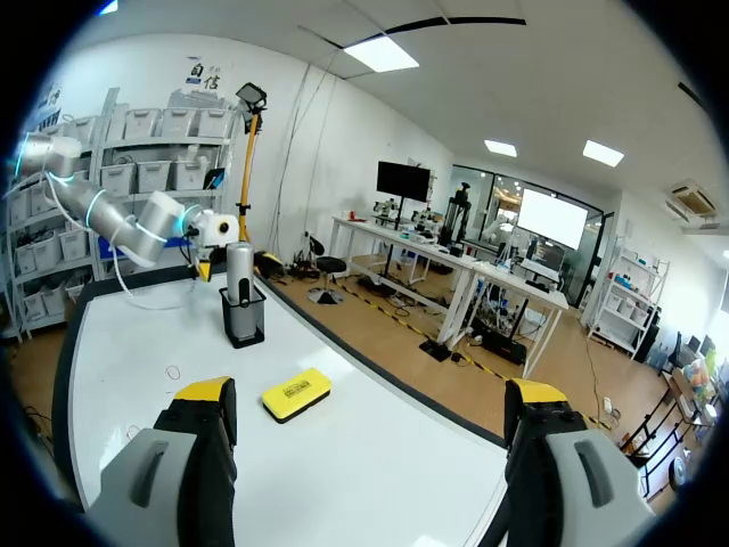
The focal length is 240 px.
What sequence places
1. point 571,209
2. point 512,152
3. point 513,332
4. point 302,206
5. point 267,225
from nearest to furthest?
point 571,209
point 513,332
point 267,225
point 302,206
point 512,152

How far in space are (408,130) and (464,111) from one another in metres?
1.250

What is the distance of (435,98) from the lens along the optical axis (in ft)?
8.325

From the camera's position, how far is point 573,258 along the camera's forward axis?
3983mm

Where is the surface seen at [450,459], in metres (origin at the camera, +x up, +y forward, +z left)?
(-0.262, 0.261, -0.116)

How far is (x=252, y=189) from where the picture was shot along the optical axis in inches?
86.78

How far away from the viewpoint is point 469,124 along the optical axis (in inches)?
121.99

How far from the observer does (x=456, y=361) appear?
1.760 meters

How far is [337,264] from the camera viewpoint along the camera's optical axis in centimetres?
217.8

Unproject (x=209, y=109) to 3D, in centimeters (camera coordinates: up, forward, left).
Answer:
(123.1, 111.6, 117.7)

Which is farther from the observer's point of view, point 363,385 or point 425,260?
point 425,260

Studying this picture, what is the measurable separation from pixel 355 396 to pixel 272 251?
2634 mm

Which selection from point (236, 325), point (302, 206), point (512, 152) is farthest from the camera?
point (512, 152)

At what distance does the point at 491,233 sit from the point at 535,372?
1.716 metres

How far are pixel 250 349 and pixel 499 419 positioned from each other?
5.019ft

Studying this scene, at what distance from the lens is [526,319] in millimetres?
2255

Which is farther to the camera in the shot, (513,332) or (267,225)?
(267,225)

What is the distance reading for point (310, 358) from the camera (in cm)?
43.2

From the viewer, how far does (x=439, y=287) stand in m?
3.338

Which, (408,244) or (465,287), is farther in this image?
(408,244)

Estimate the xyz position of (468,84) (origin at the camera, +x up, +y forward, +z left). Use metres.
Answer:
(2.233, 1.914, -1.129)

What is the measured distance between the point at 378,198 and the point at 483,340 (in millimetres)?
2719

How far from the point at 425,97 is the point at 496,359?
10.972ft
